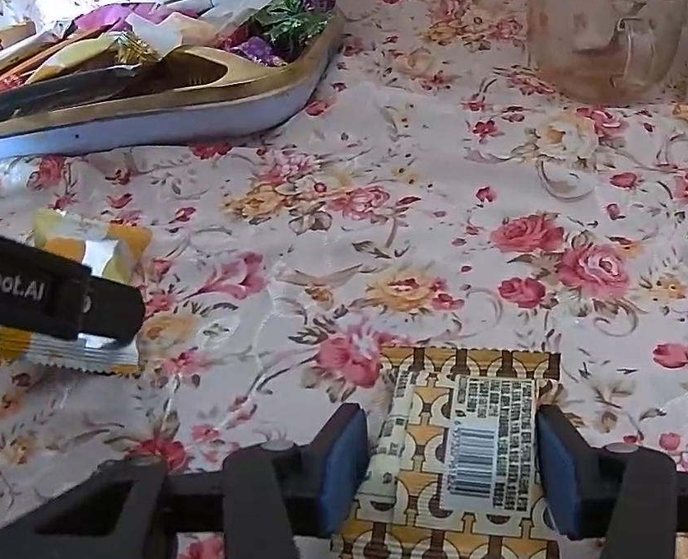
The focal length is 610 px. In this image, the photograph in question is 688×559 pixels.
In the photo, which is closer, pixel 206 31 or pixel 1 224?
pixel 1 224

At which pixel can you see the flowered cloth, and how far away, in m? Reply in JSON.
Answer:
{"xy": [685, 269], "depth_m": 0.204}

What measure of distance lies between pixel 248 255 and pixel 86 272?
0.319 feet

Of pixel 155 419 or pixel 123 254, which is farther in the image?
pixel 123 254

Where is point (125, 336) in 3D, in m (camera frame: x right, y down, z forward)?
(-0.072, 0.018, 0.191)

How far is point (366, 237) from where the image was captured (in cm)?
24.0

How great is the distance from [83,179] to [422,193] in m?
0.183

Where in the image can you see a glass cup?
[603,39]

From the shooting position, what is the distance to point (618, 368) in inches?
6.89

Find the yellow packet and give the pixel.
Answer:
(89, 253)

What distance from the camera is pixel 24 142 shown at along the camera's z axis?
319 mm

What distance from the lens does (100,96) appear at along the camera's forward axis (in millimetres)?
289

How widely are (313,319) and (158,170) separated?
5.55 inches

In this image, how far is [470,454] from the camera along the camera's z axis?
12.7 cm

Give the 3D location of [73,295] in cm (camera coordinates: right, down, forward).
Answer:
(-6.8, 0.4, 14.3)

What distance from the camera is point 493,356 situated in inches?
5.83

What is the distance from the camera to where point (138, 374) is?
0.656 feet

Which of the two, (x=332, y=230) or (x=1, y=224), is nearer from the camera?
(x=332, y=230)

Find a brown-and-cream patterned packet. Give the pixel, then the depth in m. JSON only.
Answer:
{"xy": [455, 458], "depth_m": 0.127}

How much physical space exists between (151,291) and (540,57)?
0.931ft

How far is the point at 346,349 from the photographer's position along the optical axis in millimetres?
198
